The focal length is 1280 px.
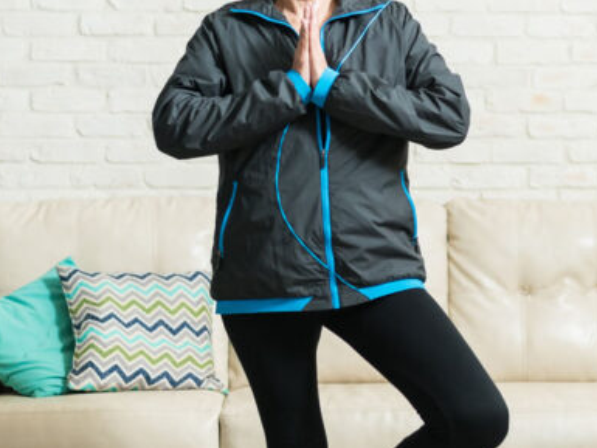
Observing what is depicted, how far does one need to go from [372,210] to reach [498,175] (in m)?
1.69

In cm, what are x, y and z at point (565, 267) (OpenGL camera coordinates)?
(72, -12, -340)

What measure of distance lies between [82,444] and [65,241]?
0.79m

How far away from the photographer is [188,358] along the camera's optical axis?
318 cm

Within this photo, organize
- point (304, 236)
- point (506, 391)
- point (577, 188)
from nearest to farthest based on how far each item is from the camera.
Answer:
point (304, 236)
point (506, 391)
point (577, 188)

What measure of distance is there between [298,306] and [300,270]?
57 millimetres

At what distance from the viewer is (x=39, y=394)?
3094 millimetres

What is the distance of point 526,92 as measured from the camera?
3.69m

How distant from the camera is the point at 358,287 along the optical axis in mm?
2056

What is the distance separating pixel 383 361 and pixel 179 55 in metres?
1.84

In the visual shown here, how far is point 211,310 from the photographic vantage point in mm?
3315

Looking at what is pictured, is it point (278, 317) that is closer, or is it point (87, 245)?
point (278, 317)

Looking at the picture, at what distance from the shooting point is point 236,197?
2.12 m

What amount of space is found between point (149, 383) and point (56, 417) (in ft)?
1.02

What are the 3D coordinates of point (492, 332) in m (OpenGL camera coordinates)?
(0.51, -0.29, -3.36)

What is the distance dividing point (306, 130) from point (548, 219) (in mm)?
1498

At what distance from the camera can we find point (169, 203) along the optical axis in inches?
139

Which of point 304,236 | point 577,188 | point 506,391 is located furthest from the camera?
point 577,188

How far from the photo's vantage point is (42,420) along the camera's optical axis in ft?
9.44

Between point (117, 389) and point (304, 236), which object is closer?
point (304, 236)

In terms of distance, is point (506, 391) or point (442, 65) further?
point (506, 391)

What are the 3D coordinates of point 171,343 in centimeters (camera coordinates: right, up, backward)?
(-31, -29, -320)

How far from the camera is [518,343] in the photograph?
11.0ft
